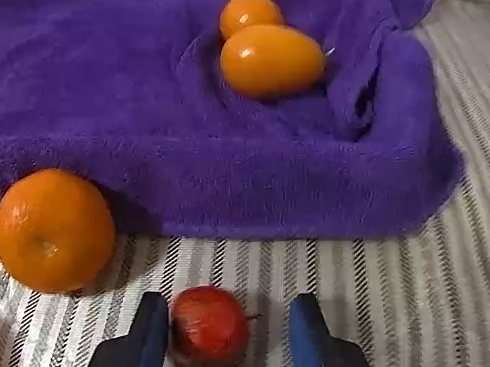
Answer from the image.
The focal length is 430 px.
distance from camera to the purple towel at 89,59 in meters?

0.223 meters.

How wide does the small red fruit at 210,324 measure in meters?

0.020 meters.

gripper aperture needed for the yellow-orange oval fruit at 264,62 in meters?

0.043 meters.

